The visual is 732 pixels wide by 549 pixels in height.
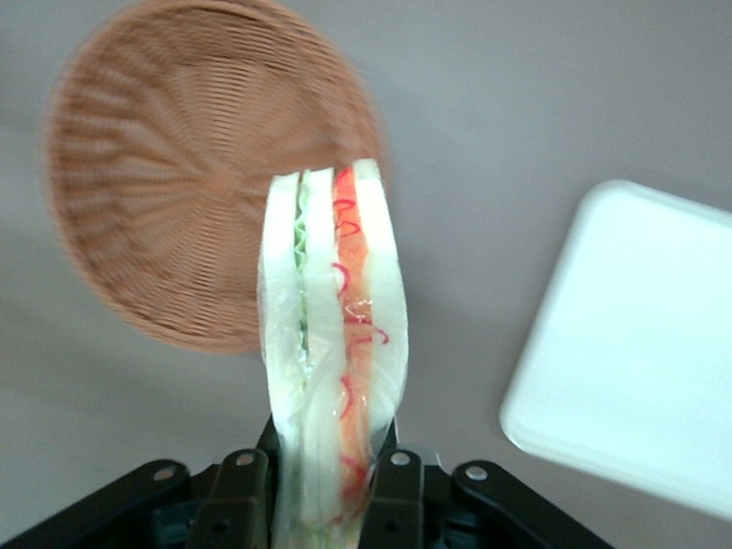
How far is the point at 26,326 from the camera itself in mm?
460

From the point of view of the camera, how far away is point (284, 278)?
0.141 m

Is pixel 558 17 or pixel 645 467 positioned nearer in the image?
pixel 558 17

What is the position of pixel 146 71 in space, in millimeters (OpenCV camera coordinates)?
(-194, -182, 384)

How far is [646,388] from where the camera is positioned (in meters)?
0.422

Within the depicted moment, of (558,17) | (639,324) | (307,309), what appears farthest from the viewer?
(639,324)

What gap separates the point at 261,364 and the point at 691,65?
0.470 m

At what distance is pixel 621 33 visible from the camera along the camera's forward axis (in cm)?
37.3

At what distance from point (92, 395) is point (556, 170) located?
0.517 m

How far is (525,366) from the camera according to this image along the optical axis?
1.399ft

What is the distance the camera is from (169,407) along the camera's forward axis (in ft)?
1.524

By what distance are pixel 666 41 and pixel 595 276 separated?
204mm

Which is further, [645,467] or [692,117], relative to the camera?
[645,467]

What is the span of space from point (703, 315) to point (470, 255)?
0.221 m

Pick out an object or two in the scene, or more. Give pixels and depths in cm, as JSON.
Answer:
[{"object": "tray", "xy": [641, 342], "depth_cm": 41.5}, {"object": "sandwich", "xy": [332, 342], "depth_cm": 13.2}]

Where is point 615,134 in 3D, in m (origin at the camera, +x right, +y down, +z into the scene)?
(0.216, -0.128, 0.386)

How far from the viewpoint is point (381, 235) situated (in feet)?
0.480

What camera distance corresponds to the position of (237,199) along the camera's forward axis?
0.409m
